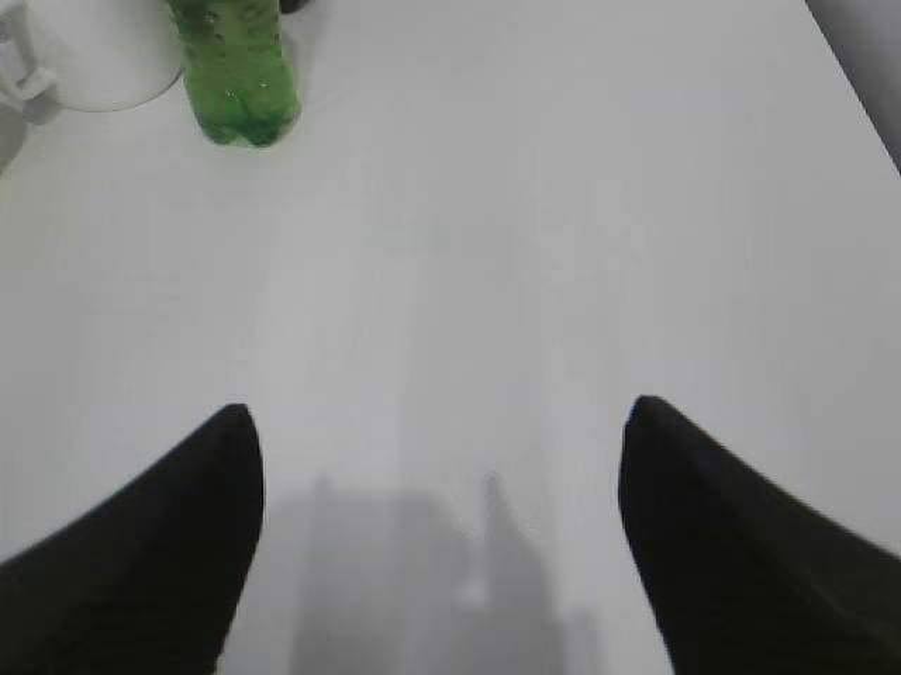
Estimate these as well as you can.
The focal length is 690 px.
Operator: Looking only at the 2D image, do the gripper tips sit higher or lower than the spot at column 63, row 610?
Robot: higher
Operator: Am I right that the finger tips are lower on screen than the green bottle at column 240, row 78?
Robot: yes
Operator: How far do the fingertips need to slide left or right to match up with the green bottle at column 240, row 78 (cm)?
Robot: 9.0cm to the left
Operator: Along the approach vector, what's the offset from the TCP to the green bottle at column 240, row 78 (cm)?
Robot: approx. 23.8cm
